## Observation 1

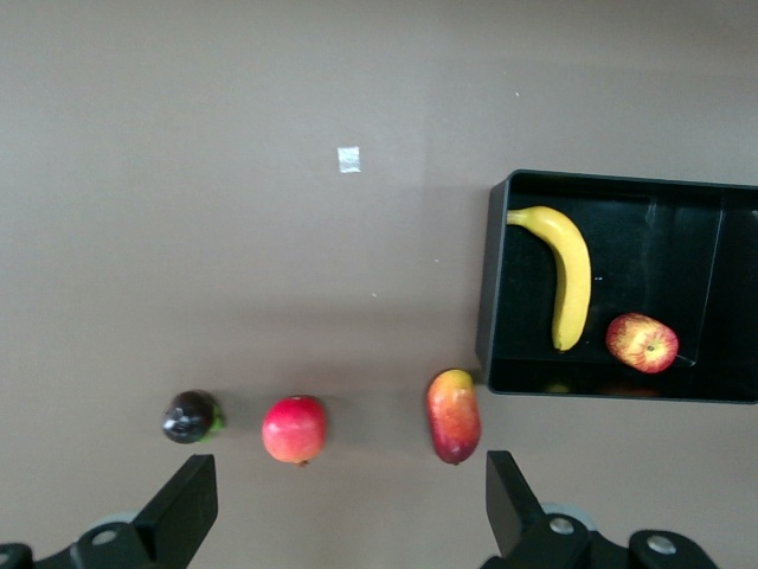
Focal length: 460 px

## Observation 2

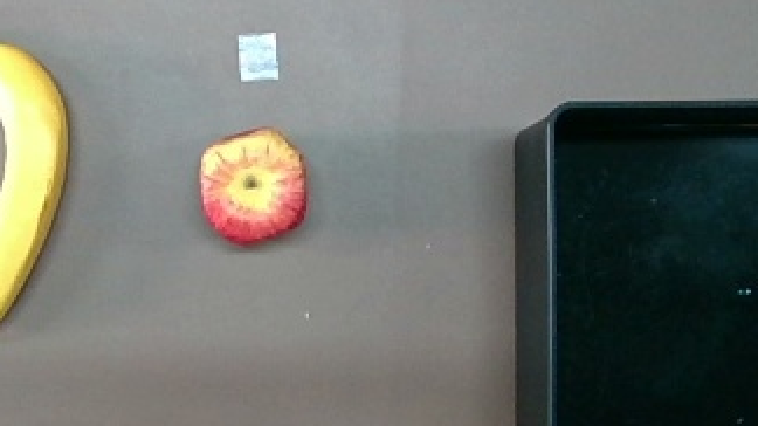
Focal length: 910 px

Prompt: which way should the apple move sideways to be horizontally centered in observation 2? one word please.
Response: right

